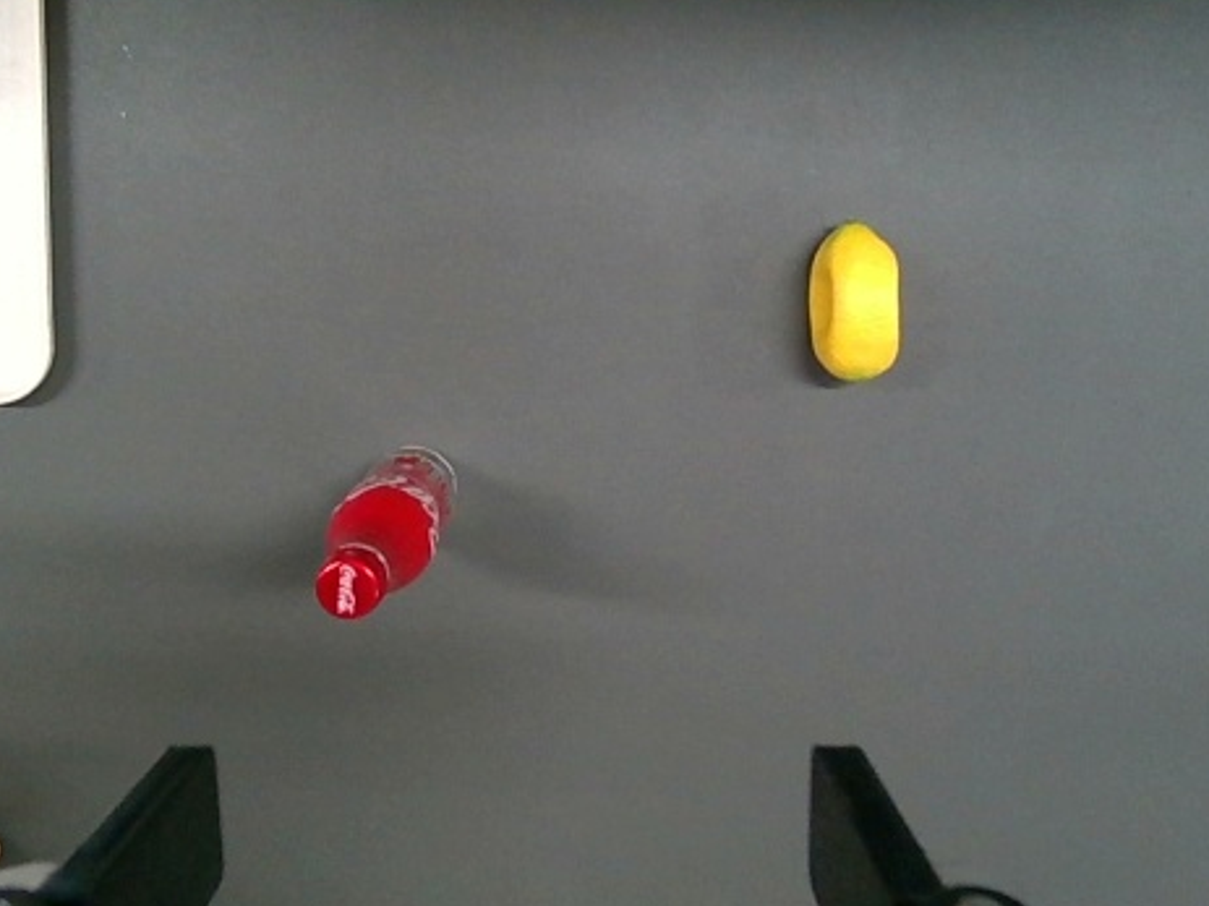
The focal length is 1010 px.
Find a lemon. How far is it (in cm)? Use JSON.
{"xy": [852, 301], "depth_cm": 53.1}
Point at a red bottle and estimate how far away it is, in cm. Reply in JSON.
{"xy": [379, 539], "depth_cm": 44.2}
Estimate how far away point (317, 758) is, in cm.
62.1
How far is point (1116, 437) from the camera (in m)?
0.593
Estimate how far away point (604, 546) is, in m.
0.601
